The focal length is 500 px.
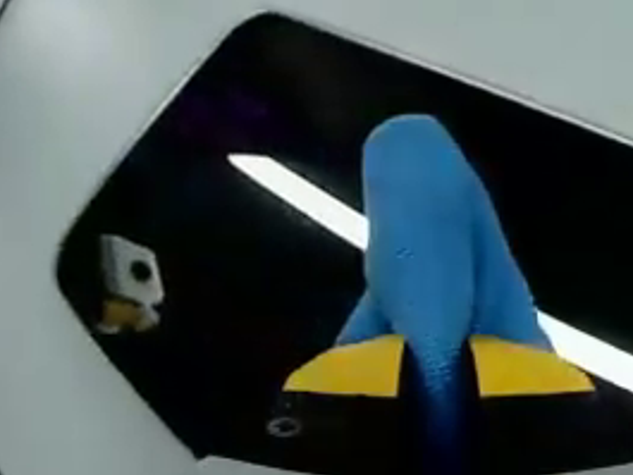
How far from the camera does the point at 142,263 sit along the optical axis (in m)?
0.189

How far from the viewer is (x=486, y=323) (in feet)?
0.387

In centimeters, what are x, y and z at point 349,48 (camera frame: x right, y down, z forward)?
(1.2, -7.4, 19.0)

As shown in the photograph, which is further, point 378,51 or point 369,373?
point 378,51

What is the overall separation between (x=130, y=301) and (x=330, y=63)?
0.401 ft

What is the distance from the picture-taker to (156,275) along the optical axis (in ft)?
0.603

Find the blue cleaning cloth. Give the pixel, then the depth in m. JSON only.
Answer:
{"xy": [433, 225], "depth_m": 0.126}

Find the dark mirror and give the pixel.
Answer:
[624, 201]

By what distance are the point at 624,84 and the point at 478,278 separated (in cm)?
9.2

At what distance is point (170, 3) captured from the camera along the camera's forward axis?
0.856ft

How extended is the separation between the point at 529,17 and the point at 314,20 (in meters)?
0.095

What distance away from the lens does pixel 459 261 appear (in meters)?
0.122

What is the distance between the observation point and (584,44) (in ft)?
0.516

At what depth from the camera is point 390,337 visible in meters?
0.116

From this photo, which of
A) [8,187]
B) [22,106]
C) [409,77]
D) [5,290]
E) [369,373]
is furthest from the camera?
[22,106]

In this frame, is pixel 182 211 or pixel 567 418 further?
pixel 182 211

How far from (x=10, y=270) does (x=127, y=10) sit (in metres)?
0.169

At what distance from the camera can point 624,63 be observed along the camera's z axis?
0.148 meters

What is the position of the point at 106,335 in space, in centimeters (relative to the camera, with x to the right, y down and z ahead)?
(-8.2, 4.1, 18.3)
